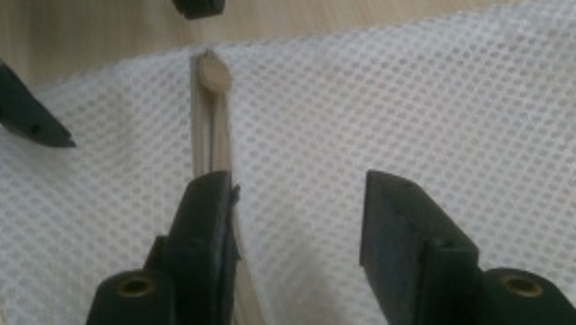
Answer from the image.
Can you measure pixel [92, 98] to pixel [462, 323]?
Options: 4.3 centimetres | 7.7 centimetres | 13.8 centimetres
13.8 centimetres
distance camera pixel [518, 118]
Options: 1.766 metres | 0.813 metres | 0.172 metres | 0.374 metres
0.172 metres
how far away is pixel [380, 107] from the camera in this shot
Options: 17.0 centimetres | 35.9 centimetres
17.0 centimetres
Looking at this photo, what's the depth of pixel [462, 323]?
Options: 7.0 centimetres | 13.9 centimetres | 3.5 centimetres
7.0 centimetres
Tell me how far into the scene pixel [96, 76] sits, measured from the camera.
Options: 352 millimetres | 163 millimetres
163 millimetres
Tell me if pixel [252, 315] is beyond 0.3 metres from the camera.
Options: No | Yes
No
